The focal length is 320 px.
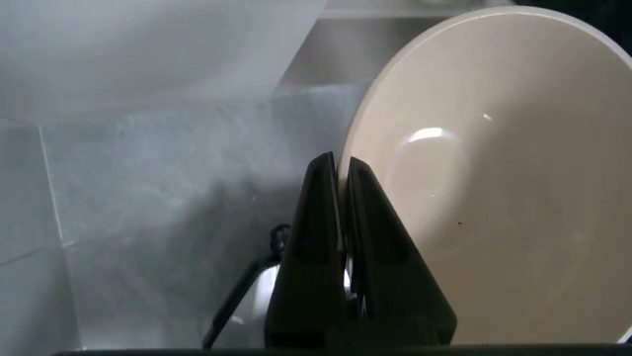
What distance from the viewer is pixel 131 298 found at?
0.646 m

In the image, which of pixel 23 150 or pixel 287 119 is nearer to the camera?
pixel 23 150

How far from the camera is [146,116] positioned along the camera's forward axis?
25.21 inches

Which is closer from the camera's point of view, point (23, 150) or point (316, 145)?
point (23, 150)

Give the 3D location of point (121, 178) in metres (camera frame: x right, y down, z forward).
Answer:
(-0.379, -0.006, 0.630)

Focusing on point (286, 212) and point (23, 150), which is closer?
point (23, 150)

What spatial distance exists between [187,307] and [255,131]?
0.404 metres

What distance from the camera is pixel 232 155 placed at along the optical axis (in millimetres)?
698

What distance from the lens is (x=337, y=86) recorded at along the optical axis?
780 mm

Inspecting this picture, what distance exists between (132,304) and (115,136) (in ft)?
1.106

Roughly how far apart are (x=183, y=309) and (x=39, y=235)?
29.3 cm

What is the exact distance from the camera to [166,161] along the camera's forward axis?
655 millimetres

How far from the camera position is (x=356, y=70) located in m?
0.680

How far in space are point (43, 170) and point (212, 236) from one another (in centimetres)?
32.8

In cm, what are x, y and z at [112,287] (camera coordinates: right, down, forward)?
(-40.4, 21.1, 63.6)

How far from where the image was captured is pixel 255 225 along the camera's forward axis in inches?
28.24

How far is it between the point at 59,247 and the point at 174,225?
20.4 cm

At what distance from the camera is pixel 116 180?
0.627 meters

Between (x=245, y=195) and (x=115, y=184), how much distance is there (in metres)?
0.254

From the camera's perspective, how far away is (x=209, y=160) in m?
0.682

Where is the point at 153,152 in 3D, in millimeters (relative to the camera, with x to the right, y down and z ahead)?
(-324, -58, 645)
